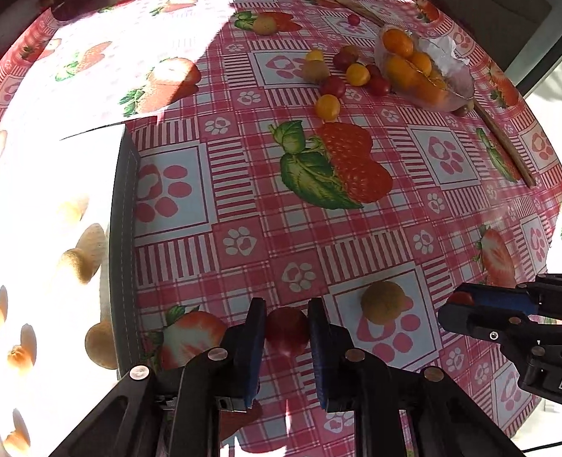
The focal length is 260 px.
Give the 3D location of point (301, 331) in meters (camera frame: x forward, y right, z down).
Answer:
(0.111, 0.009, 0.047)

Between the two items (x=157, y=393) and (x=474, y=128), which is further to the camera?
(x=474, y=128)

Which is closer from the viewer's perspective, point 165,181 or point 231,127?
point 165,181

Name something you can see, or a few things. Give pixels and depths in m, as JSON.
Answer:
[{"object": "red tomato", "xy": [287, 330], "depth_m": 0.111}, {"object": "bench", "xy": [368, 226], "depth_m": 0.164}]

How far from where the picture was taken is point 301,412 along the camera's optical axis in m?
0.118

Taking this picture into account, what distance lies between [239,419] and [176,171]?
159mm

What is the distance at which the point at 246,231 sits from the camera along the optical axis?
0.499ft

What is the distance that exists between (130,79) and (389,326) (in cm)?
30.4

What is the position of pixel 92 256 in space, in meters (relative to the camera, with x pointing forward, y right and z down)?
(0.129, -0.119, 0.016)

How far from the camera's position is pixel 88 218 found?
13.8 cm

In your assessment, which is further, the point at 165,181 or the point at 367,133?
the point at 367,133

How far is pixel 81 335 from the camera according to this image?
11.1 centimetres

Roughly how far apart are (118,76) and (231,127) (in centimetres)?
15.5

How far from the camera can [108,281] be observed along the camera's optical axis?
127mm

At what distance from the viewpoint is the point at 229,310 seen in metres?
0.135

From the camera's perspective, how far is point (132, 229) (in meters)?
0.138

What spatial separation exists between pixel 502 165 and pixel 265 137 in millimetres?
282

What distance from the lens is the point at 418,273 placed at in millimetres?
157
